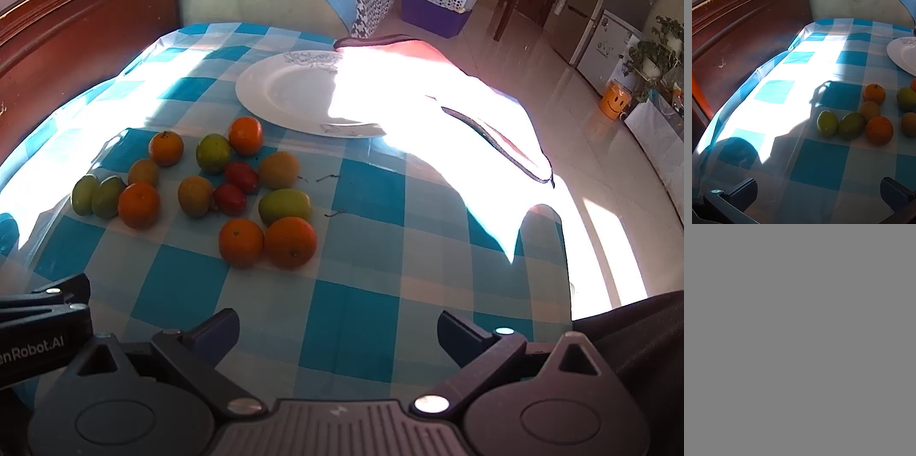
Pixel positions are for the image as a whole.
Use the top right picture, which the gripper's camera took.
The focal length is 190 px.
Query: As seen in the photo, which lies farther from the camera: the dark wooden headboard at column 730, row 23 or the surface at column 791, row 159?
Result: the dark wooden headboard at column 730, row 23
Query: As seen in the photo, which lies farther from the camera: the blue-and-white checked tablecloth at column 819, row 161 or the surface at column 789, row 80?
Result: the surface at column 789, row 80
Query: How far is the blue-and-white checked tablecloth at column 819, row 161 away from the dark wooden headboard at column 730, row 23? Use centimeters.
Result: 23.4 cm
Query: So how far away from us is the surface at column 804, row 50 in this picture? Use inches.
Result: 16.2 in
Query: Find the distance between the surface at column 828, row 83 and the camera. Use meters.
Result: 0.301 m
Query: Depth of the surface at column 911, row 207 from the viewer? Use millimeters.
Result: 68 mm
